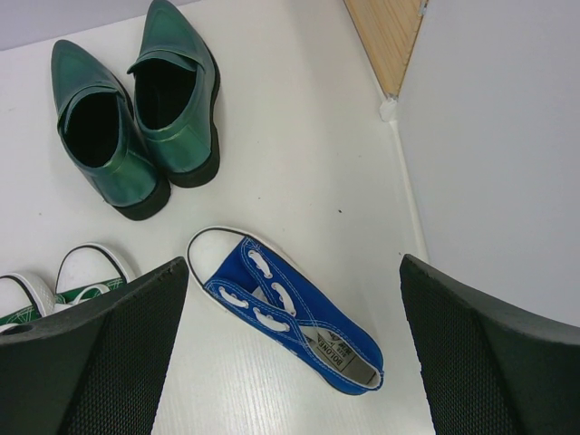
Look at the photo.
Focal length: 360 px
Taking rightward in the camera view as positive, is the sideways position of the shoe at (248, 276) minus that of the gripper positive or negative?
Negative
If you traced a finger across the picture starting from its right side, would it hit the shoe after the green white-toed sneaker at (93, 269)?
No
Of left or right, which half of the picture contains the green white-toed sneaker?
Left
